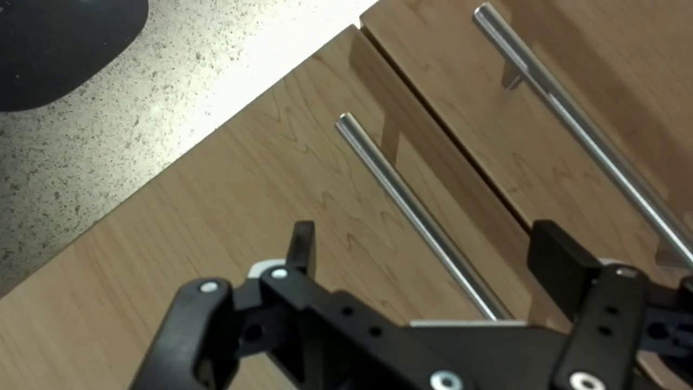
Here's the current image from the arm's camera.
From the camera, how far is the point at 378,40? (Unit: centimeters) roughly 23.7cm
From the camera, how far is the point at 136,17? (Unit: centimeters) roughly 51.2cm
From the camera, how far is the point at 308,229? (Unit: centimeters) roughly 14.6cm
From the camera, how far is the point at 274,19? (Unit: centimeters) roughly 54.7cm
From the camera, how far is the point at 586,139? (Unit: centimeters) roughly 19.6cm
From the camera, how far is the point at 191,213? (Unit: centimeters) roughly 23.9cm
